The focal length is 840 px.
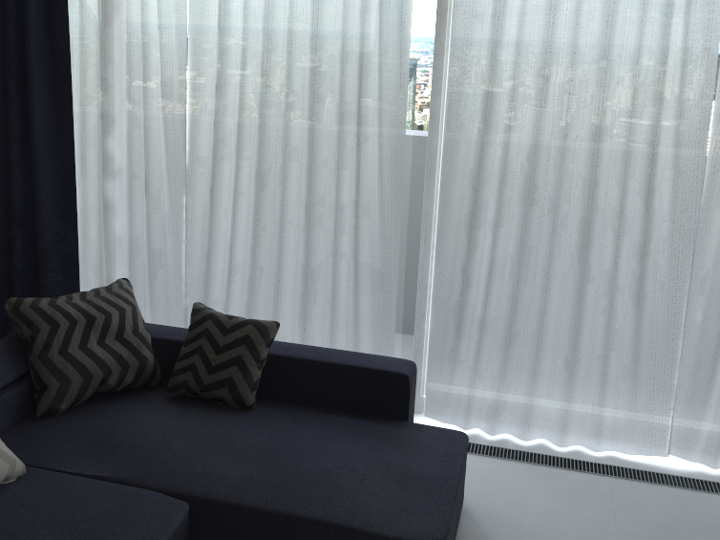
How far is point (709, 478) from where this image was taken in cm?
388

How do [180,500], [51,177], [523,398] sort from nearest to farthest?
[180,500]
[523,398]
[51,177]

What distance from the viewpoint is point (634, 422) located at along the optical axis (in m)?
3.95

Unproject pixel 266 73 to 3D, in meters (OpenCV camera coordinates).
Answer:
(-0.44, -0.94, 3.95)

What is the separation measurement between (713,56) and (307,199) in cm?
188

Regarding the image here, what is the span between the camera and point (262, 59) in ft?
12.9

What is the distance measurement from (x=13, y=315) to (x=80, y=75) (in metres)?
1.44

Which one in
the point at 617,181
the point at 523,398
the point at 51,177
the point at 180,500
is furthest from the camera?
the point at 51,177

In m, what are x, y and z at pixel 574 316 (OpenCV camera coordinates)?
(0.97, 0.21, 3.88)

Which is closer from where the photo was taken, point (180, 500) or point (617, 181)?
point (180, 500)

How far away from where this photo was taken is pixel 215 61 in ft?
13.4

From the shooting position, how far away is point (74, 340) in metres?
3.41

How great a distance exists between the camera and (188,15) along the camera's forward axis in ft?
13.2

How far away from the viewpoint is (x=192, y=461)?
10.0ft

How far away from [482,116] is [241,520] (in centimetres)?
198

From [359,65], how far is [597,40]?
105 centimetres

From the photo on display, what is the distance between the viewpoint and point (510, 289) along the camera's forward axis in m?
3.93

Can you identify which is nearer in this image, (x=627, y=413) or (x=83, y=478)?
(x=83, y=478)

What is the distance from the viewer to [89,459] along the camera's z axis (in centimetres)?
307

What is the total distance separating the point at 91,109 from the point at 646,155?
2709mm

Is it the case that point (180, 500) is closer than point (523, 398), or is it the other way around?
point (180, 500)

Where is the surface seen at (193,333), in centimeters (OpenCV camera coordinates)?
(-71, 27, 361)

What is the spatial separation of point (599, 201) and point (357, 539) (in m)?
1.85
